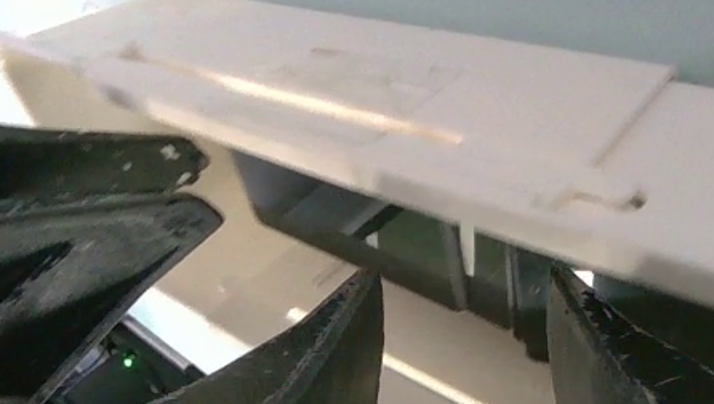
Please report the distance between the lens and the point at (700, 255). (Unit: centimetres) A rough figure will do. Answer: Maybe 9 cm.
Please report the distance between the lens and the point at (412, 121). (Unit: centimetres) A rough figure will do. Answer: Maybe 13 cm.
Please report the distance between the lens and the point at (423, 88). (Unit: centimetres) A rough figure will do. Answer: Maybe 15 cm.
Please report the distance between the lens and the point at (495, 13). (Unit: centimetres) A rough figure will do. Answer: Maybe 16 cm.
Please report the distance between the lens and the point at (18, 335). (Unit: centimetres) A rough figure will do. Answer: Maybe 19 cm.
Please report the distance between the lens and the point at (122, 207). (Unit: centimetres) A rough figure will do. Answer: Maybe 18 cm.
